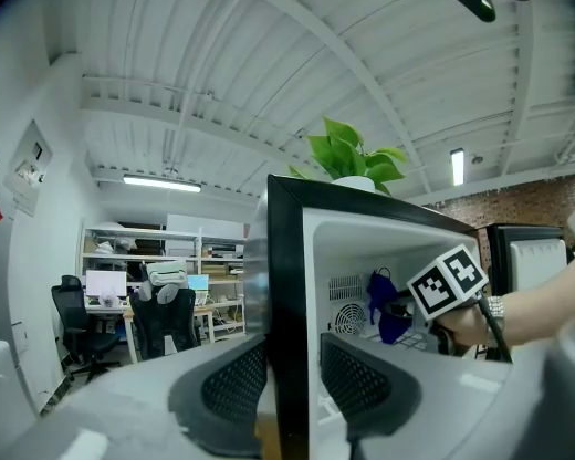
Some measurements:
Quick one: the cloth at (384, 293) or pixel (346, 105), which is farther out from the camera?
Pixel (346, 105) is the more distant one.

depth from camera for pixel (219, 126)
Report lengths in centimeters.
About 188.8 centimeters from the camera.

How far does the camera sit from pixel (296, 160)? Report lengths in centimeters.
About 266.1 centimeters.

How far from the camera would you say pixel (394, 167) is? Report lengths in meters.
I'd estimate 0.272 meters.

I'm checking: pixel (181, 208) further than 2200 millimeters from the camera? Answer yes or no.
yes

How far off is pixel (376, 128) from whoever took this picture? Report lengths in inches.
Estimated at 76.0 inches.

